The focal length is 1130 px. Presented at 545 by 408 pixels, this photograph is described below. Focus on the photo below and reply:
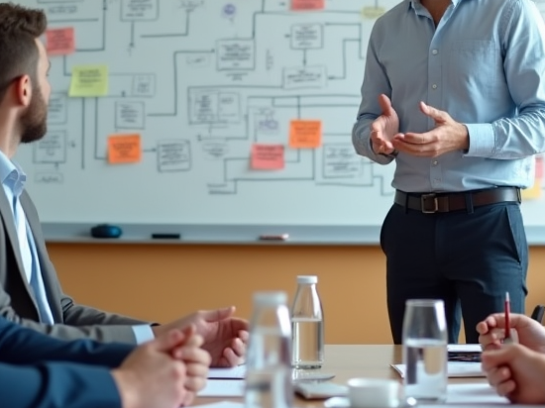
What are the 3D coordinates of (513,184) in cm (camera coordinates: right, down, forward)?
(66, -5, 309)

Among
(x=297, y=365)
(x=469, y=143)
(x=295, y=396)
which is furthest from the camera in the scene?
(x=469, y=143)

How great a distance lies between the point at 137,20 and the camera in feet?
14.5

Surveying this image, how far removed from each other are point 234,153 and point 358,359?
2267 millimetres

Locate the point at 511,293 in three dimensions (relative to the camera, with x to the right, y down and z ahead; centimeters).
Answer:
(64, 24, 302)

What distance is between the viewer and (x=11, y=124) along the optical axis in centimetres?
237

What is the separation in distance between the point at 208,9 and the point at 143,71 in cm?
35

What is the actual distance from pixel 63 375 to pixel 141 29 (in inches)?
120

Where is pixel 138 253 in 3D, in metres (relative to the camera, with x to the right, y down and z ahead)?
(-0.52, 0.19, 4.42)

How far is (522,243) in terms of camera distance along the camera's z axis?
3.03 meters

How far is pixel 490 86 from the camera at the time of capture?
3121 millimetres

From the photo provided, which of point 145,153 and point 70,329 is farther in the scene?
point 145,153

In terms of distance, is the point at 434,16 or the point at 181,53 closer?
the point at 434,16

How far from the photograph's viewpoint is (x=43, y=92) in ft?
8.00

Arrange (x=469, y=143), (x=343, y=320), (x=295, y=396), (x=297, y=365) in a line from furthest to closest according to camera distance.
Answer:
(x=343, y=320)
(x=469, y=143)
(x=297, y=365)
(x=295, y=396)

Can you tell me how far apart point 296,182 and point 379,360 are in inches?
87.6

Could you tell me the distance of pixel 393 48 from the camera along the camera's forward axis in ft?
10.7

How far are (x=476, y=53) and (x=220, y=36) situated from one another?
59.8 inches

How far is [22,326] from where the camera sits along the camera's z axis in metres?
1.90

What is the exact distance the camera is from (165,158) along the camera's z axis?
4.41 m

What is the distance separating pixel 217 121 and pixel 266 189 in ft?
1.08

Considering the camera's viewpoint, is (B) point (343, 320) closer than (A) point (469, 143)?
No

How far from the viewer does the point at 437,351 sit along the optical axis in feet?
5.56
